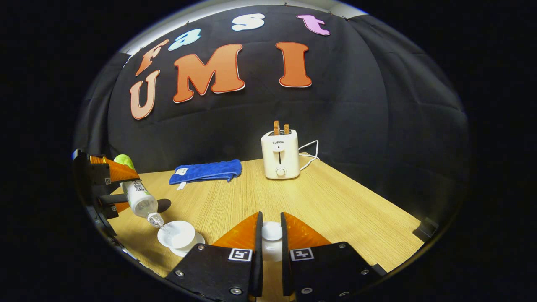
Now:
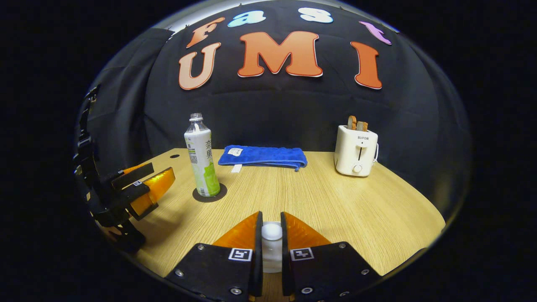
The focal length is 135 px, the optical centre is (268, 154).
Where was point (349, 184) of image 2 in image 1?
[274, 188]
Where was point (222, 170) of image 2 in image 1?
[171, 188]
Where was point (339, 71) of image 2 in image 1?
[262, 78]
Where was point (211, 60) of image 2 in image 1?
[153, 89]
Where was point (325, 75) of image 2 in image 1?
[248, 86]
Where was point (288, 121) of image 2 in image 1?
[220, 136]
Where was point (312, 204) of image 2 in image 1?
[230, 210]
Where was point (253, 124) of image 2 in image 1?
[192, 144]
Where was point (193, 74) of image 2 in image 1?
[140, 104]
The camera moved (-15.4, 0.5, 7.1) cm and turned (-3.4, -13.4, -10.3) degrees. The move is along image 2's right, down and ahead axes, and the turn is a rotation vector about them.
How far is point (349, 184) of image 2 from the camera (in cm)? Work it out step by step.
Same point in image 1: (274, 188)
Lens distortion: too large to triangulate
Depth ≈ 35.6 cm
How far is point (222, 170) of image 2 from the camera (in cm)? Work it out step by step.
Same point in image 1: (171, 188)
Lens distortion: too large to triangulate
Depth ≈ 48.3 cm
